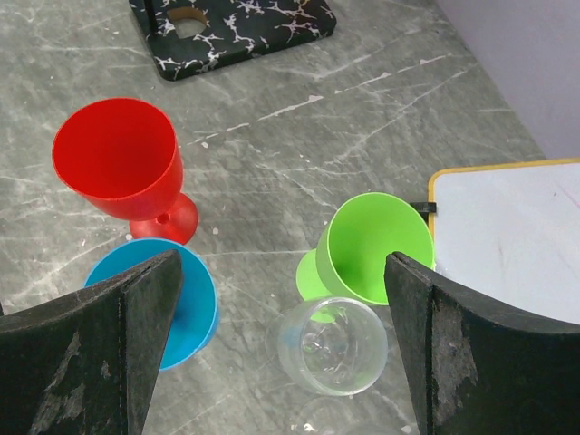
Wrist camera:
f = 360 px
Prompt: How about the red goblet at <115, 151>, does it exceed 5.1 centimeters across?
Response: yes

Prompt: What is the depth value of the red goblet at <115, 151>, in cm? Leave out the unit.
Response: 29.7

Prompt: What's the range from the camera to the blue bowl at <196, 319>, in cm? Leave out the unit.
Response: 27.4

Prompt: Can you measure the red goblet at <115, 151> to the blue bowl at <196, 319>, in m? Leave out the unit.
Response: 0.154

